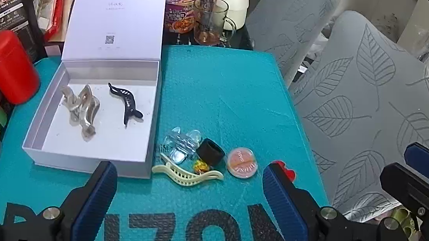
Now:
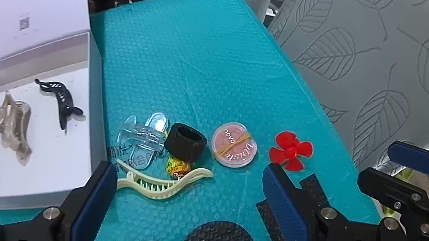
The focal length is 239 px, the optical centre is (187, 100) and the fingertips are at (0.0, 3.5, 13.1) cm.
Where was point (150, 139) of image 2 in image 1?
[187, 145]
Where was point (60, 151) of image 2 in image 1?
[119, 138]
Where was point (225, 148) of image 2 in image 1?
[236, 163]
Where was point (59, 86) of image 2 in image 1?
[127, 93]
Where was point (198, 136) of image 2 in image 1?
[220, 150]
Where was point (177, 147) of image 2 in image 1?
[205, 154]
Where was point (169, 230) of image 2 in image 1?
[185, 207]
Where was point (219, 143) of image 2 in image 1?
[232, 159]
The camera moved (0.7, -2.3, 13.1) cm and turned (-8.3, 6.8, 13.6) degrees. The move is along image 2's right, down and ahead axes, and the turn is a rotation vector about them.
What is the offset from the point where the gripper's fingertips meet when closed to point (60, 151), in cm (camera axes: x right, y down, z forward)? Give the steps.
Match in image 1: (119, 138)
Lens distortion: too large to triangulate
Estimated depth ≈ 27.6 cm
Right of the camera ≈ -16.6 cm
Down from the camera ≈ 6.6 cm
From the fingertips = (right, down, depth) - fingertips = (-16.6, 6.6, 27.6) - (0.0, 3.5, 13.1) = (-16.6, 3.1, 14.5) cm
If I closed now, would that point be between the fingertips? no
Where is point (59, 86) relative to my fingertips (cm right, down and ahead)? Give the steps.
Match in image 1: (127, 93)
Lens distortion: too large to triangulate
Estimated depth ≈ 30.9 cm
Right of the camera ≈ -18.4 cm
Down from the camera ≈ -2.1 cm
From the fingertips = (right, down, depth) - fingertips = (-18.4, -2.1, 30.9) - (0.0, 3.5, 13.1) = (-18.4, -5.6, 17.8) cm
If I closed now, would that point be between the fingertips? no
